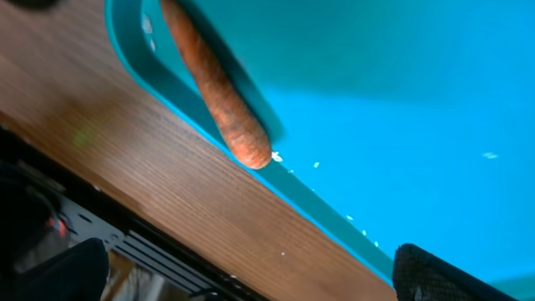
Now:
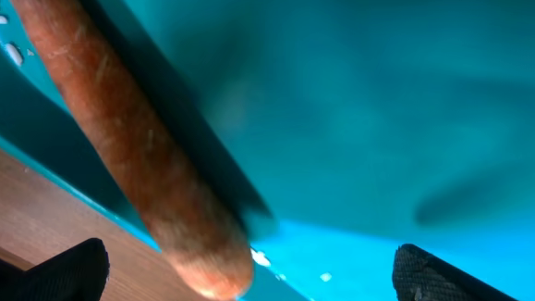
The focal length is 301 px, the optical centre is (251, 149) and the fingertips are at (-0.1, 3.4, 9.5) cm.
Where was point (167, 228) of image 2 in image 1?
[227, 118]
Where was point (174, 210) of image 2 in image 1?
[229, 107]
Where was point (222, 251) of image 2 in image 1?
[253, 133]
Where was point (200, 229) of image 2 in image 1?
[242, 118]
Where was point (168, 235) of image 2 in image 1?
[227, 122]
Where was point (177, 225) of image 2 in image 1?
[232, 116]
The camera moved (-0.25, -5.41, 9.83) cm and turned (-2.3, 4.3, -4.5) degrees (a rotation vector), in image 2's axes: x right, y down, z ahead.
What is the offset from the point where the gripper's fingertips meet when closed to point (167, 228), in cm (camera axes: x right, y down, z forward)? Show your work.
In image 1: (227, 118)
Lens distortion: small
Corrected for the turn = (227, 118) rotated by (2.3, -4.3, 4.5) degrees = (207, 103)
Shift in y = 103 - 228 = -125 px
Pixels from centre = 103 - 149 = -46 px
Depth = (focal length * move down - pixels from centre * move ahead) / shift = (301 * (-5.41) - (-46) * 9.83) / (-125) = (-1628.41 - (-452.18)) / (-125) = -1176.23 / (-125) = 9.4 cm
Right of the camera = (x - centre x) * depth / focal length = (167 - 251) * 9.4 / 301 = -2.6 cm
Down from the camera = (y - centre y) * depth / focal length = (228 - 149) * 9.4 / 301 = 2.5 cm
Offset = (right, down, depth) - fingertips = (-2.6, 2.5, 9.4) - (-0.1, 3.4, 9.5) = (-2.5, -0.9, -0.1) cm
Between the fingers? maybe
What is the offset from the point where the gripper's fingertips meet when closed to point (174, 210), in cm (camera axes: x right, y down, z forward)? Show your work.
In image 1: (229, 107)
Lens distortion: small
Corrected for the turn = (229, 107) rotated by (2.3, -4.3, 4.5) degrees = (210, 92)
Shift in y = 92 - 210 = -118 px
Pixels from centre = 92 - 149 = -57 px
Depth = (focal length * move down - pixels from centre * move ahead) / shift = (301 * (-5.41) - (-57) * 9.83) / (-118) = (-1628.41 - (-560.31)) / (-118) = -1068.1 / (-118) = 9.1 cm
Right of the camera = (x - centre x) * depth / focal length = (174 - 251) * 9.1 / 301 = -2.3 cm
Down from the camera = (y - centre y) * depth / focal length = (210 - 149) * 9.1 / 301 = 1.8 cm
Offset = (right, down, depth) - fingertips = (-2.3, 1.8, 9.1) - (-0.1, 3.4, 9.5) = (-2.2, -1.6, -0.4) cm
Between the fingers? maybe
